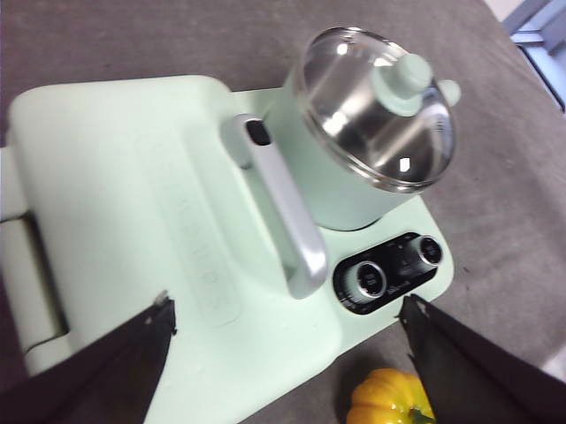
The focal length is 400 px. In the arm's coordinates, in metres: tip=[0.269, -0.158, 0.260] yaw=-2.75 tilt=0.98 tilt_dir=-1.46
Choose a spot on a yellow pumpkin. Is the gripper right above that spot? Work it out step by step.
Yellow pumpkin: pixel (392, 397)
Going straight down, the gripper lands at: (197, 387)
Error right in the picture: about 0.175 m
Error up in the picture: about 0.011 m (measured in the arm's xy plane; from this camera angle, the point appears below the landing spot)
Picture right, in the arm's axes = (cos(yaw), sin(yaw)) = (cos(-2.75), sin(-2.75)) = (-0.924, -0.382)
Picture up, in the arm's axes = (-sin(yaw), cos(yaw)) = (0.382, -0.924)
Move = error right * picture right + error up * picture up = 0.175 * (-0.924, -0.382) + 0.011 * (0.382, -0.924) = (-0.157, -0.077) m
Goal = tip + move = (0.269, -0.158) + (-0.157, -0.077) = (0.112, -0.235) m
Length of the move = sqrt((-0.157)^2 + (-0.077)^2) = 0.175 m
Lined up (within 0.02 m)? 0.175 >= 0.02, so no
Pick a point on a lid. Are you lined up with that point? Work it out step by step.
Lid: pixel (372, 102)
Going straight down, the gripper lands at: (197, 387)
Error right in the picture: about 0.096 m
Error up in the picture: about 0.199 m
Picture right, in the arm's axes = (cos(yaw), sin(yaw)) = (cos(-2.75), sin(-2.75)) = (-0.924, -0.382)
Picture up, in the arm's axes = (-sin(yaw), cos(yaw)) = (0.382, -0.924)
Move = error right * picture right + error up * picture up = 0.096 * (-0.924, -0.382) + 0.199 * (0.382, -0.924) = (-0.013, -0.221) m
Goal = tip + move = (0.269, -0.158) + (-0.013, -0.221) = (0.256, -0.379) m
Length of the move = sqrt((-0.013)^2 + (-0.221)^2) = 0.221 m
Lined up (within 0.02 m)? 0.221 >= 0.02, so no
